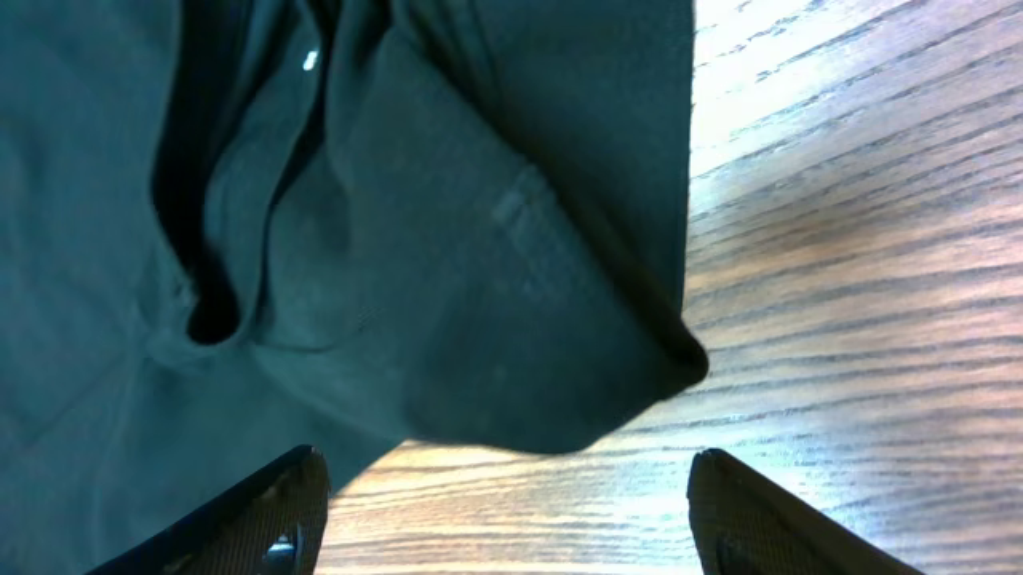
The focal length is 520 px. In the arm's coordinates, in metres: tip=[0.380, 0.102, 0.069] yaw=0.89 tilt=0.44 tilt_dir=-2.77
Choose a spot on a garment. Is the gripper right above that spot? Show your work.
Garment: pixel (342, 198)
Spot straight below the gripper: (600, 347)
Gap right in the picture ≈ -0.059 m
Gap up in the picture ≈ 0.047 m
Picture right, in the arm's axes = (cos(yaw), sin(yaw)) = (cos(0.89), sin(0.89)) = (0.629, 0.777)
Picture up, in the arm's axes = (-sin(yaw), cos(yaw)) = (-0.777, 0.629)
Move = gap right × picture right + gap up × picture up = -0.059 × (0.629, 0.777) + 0.047 × (-0.777, 0.629) = (-0.074, -0.016) m
New position = tip + move = (0.380, 0.102) + (-0.074, -0.016) = (0.306, 0.086) m
Length of the move = √((-0.074)² + (-0.016)²) = 0.076 m
Lined up (within 0.02 m)? 0.076 ≥ 0.02, so no
